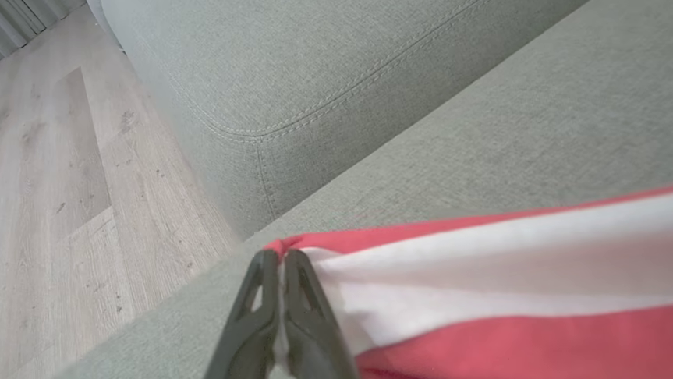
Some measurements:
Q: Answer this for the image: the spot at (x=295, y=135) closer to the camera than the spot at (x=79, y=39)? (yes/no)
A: Yes.
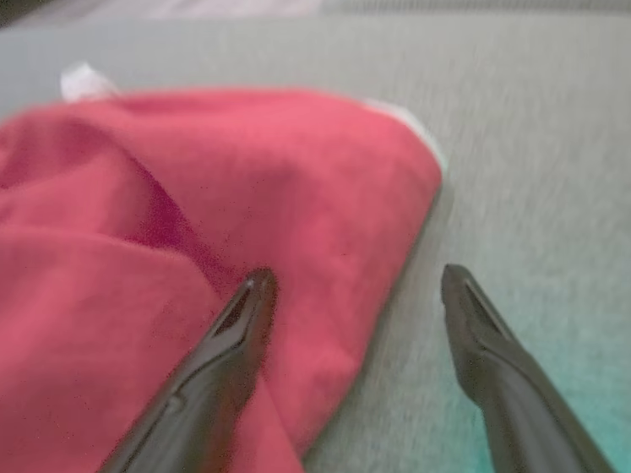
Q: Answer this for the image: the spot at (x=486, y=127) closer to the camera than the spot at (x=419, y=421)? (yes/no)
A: No.
